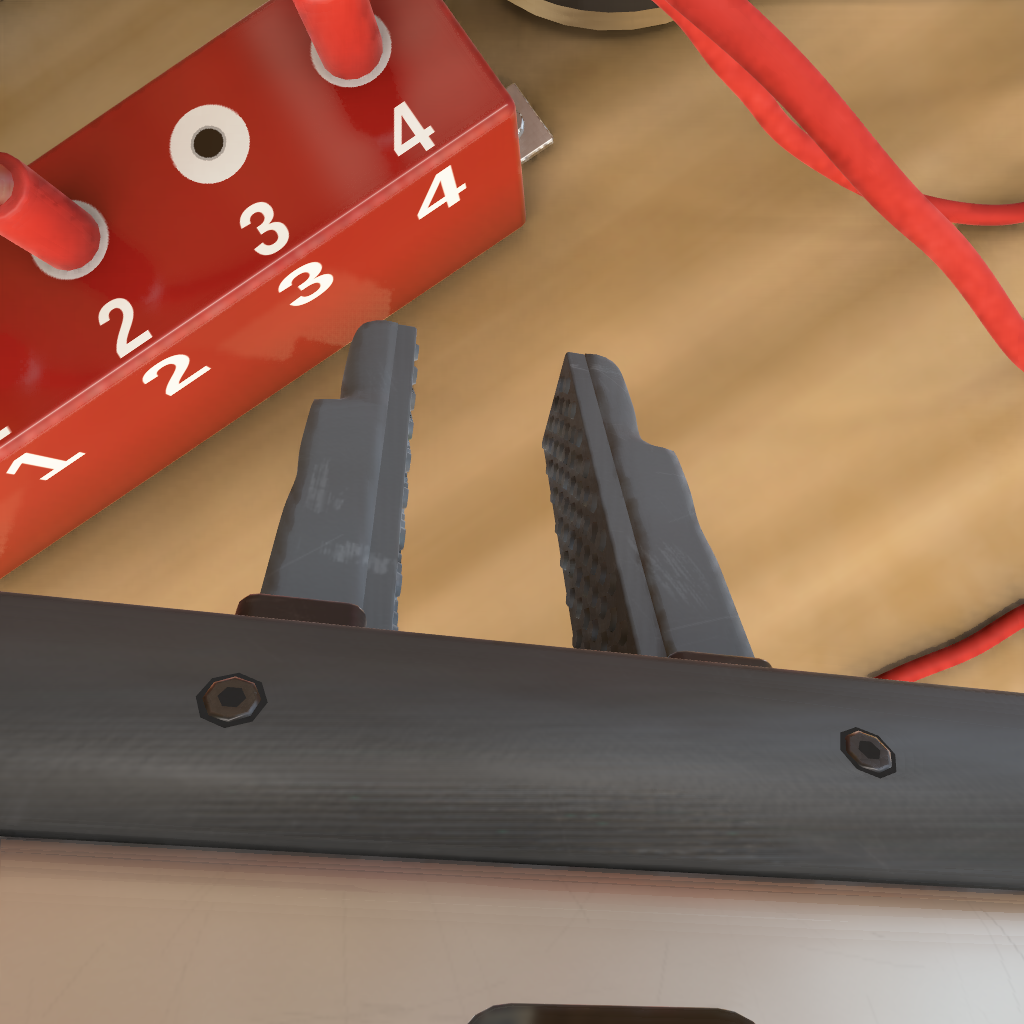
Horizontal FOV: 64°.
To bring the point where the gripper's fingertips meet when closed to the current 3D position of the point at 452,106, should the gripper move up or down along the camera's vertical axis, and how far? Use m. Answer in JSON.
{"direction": "up", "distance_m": 0.075}

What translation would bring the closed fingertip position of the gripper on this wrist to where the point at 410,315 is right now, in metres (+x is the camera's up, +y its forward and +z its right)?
(0.041, 0.116, -0.028)

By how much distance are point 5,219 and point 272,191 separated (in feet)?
0.190

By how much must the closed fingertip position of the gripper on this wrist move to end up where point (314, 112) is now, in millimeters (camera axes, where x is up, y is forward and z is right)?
(75, 49, -43)

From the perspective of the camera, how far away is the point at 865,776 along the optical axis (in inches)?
2.55

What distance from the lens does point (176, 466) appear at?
0.879ft

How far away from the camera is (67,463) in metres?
0.223

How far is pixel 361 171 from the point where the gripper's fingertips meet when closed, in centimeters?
8.2

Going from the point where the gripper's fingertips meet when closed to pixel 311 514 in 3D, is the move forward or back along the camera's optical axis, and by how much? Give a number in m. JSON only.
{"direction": "back", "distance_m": 0.055}

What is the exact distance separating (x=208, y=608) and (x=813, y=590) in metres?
0.193

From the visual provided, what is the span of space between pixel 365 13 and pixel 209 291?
0.073m

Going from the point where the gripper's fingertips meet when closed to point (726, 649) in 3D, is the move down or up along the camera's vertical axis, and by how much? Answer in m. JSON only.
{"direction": "down", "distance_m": 0.039}

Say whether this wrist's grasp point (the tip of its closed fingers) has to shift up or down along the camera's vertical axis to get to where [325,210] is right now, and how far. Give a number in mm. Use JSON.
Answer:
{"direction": "up", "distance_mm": 50}

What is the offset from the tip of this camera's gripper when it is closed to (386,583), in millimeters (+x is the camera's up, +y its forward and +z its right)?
(-31, -61, -9)

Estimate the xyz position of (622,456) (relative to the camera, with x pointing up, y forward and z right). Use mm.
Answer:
(8, 120, 16)

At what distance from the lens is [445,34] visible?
199mm

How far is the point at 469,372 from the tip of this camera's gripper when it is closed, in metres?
0.116

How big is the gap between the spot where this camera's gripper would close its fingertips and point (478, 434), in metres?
0.112

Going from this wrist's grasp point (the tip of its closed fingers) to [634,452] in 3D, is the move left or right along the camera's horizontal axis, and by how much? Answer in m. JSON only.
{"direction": "right", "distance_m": 0.024}

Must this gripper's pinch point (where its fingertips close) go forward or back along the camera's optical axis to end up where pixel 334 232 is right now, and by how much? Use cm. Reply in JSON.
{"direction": "forward", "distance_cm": 4.8}
